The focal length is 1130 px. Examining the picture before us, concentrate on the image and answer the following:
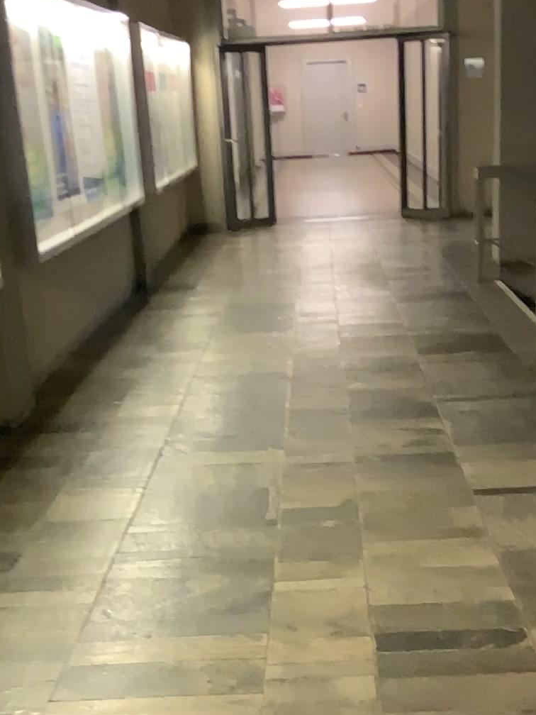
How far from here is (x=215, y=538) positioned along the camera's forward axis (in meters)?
4.05

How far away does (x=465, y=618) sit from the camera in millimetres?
3284

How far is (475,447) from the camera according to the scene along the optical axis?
485cm

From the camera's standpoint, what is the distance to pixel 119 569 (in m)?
3.82

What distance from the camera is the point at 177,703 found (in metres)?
2.90

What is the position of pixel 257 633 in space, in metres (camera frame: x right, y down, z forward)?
(-0.03, 0.81, 3.27)

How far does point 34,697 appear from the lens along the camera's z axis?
297cm

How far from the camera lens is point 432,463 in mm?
4695

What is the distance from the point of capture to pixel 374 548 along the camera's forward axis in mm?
3846

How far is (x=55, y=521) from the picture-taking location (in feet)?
14.3
